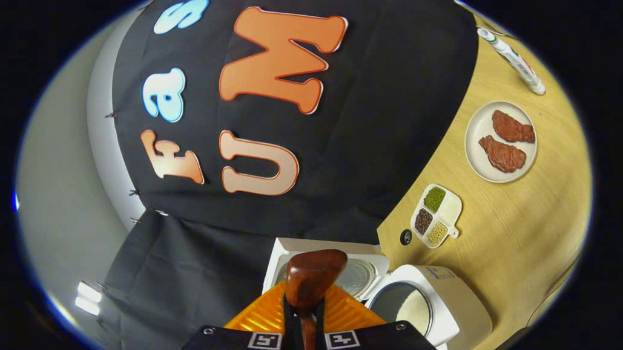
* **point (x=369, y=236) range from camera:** 0.997 m
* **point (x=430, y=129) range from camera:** 0.555 m
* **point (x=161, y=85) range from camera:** 0.472 m
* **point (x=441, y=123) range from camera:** 0.527 m
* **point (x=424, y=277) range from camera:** 0.240 m
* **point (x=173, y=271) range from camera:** 0.689 m
